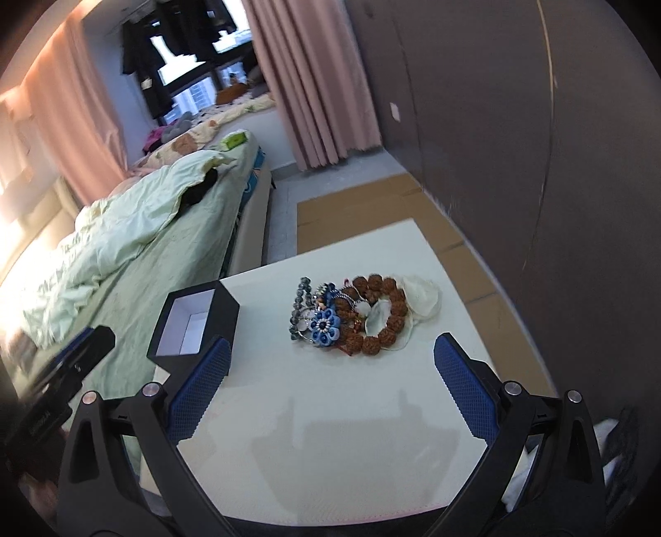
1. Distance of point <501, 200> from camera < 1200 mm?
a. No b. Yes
b. Yes
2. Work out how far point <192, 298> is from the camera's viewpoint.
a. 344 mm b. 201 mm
a. 344 mm
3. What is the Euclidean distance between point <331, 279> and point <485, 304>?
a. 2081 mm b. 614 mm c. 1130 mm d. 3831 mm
b. 614 mm
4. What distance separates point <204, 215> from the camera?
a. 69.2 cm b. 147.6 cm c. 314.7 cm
a. 69.2 cm
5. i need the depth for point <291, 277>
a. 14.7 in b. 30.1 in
a. 14.7 in
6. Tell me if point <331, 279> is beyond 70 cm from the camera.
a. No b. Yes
a. No
